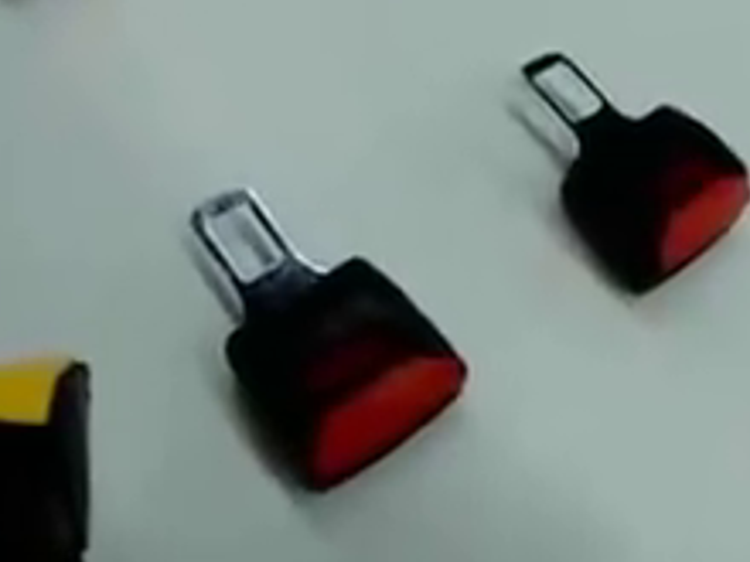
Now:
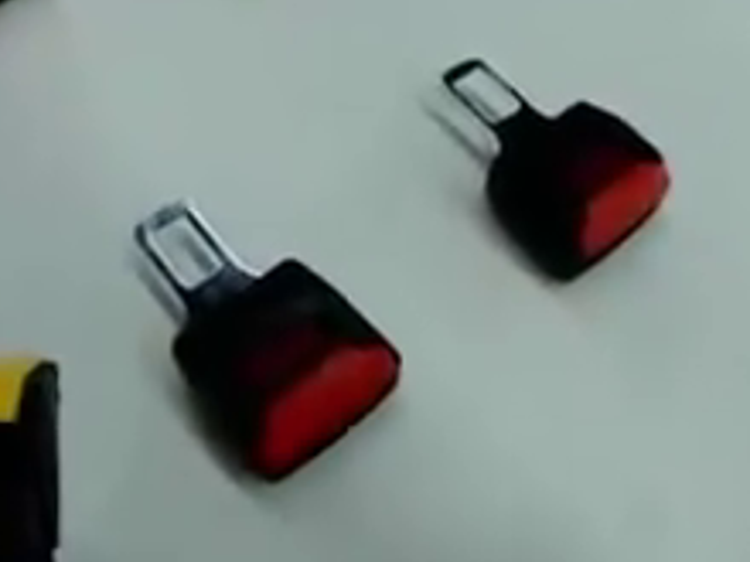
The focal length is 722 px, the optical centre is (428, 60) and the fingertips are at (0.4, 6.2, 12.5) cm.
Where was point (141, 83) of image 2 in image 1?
[204, 59]
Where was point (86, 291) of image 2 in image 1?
[136, 279]
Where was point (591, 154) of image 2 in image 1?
[675, 162]
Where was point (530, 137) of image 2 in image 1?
[611, 139]
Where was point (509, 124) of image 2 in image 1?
[590, 124]
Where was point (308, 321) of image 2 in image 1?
[372, 325]
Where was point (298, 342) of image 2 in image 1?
[360, 348]
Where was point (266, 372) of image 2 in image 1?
[325, 378]
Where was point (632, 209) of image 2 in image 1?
[714, 222]
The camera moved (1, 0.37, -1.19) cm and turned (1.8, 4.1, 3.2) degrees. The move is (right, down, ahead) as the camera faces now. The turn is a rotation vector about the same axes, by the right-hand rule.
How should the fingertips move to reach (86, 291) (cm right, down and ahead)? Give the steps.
Same point in image 1: (136, 279)
Lens distortion: too large to triangulate
Depth by eye ≈ 19.8 cm
Right of the camera ≈ -10.6 cm
Down from the camera ≈ 7.2 cm
Offset = (right, down, depth) − fingertips = (-10.6, 7.2, 19.8) − (0.4, 6.2, 12.5) = (-11.0, 1.0, 7.3) cm
Between the fingers? no
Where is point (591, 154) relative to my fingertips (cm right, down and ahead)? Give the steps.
Same point in image 1: (675, 162)
Lens distortion: too large to triangulate
Depth by eye ≈ 22.3 cm
Right of the camera ≈ 5.2 cm
Down from the camera ≈ 3.0 cm
Offset = (right, down, depth) − fingertips = (5.2, 3.0, 22.3) − (0.4, 6.2, 12.5) = (4.8, -3.2, 9.8) cm
Between the fingers? no
